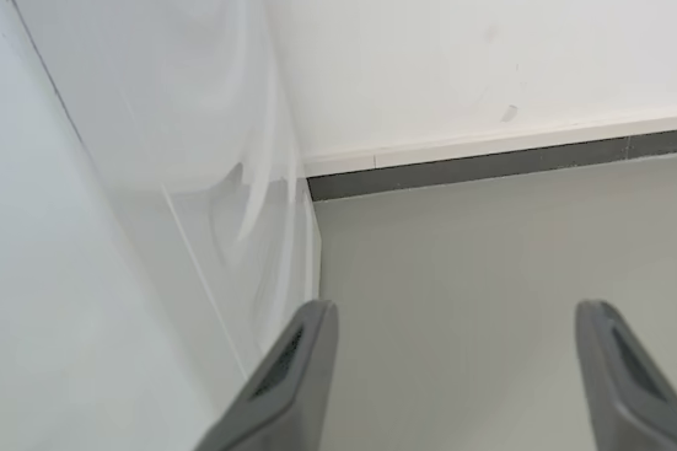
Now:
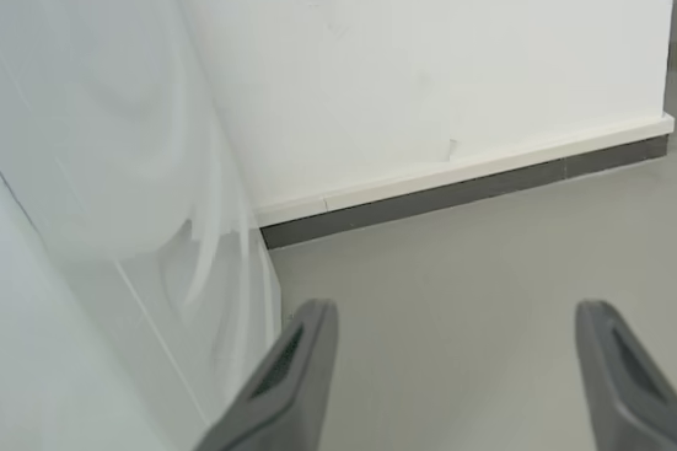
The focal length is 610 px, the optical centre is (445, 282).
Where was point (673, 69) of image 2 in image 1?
out of view
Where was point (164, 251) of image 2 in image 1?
[214, 191]
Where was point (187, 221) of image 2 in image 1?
[238, 164]
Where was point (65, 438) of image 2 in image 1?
[98, 379]
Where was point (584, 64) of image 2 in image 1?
[663, 38]
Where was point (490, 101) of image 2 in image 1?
[558, 68]
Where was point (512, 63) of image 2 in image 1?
[587, 29]
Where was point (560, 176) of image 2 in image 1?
[621, 155]
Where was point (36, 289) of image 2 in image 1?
[80, 217]
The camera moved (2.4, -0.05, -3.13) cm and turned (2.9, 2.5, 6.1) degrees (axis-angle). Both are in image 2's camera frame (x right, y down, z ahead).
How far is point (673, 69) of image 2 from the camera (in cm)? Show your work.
In image 1: out of view, so can't triangulate
Depth ~ 132.7 cm
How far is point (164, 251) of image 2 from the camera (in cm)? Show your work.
In image 1: (214, 191)
Lens distortion: small
With the camera's turn undone = (214, 191) rotated by (-2.9, -2.5, -6.1) degrees = (178, 248)
Shift in x = 178 - 164 = 14 px
Pixels from centre = 178 - 445 = -267 px
Depth = (focal length * move right - pixels from centre * move ahead) / shift = (610 * 2.4 - (-267) * (-3.13)) / 14 = (1464 - 835.71) / 14 = 628.29 / 14 = 44.9 cm
